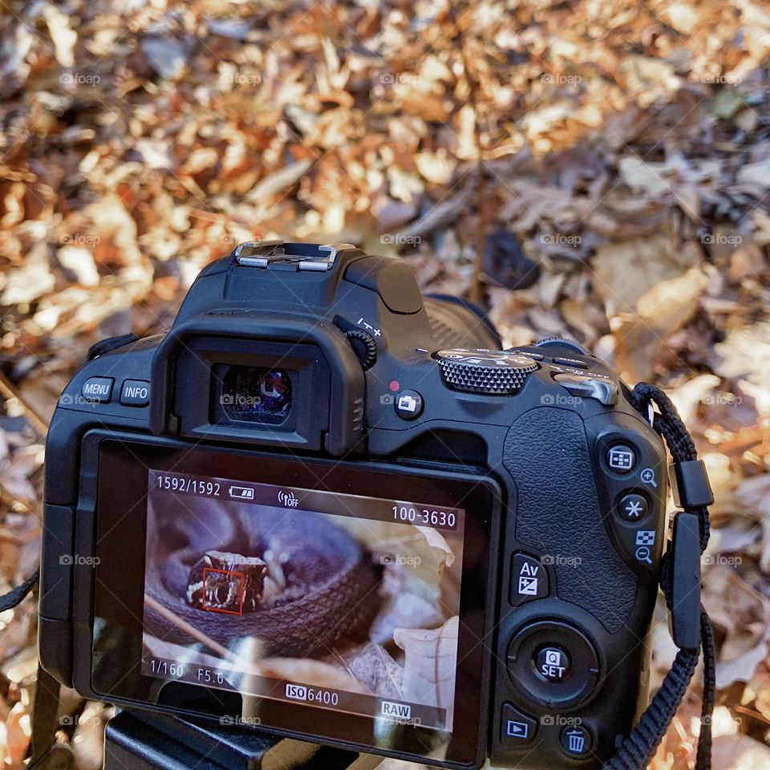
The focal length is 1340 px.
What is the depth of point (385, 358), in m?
0.267
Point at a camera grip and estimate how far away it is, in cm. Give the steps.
Location: (567, 514)
Opposite edges: (527, 411), (612, 631)
Apparent span = √((612 - 527)² + (631 - 411)²) = 236 px
Actual span ≈ 4.5 cm
Distance from the camera = focal length × actual span / apparent span = 1340 × 4.5 / 236 = 25.6 cm
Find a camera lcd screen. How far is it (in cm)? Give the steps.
Location: (303, 596)
Opposite edges: (147, 557), (457, 634)
Apparent span = √((457 - 147)² + (634 - 557)²) = 319 px
Actual span ≈ 6.4 cm
Distance from the camera = focal length × actual span / apparent span = 1340 × 6.4 / 319 = 26.9 cm
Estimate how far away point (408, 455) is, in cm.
26.6
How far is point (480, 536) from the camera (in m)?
0.260
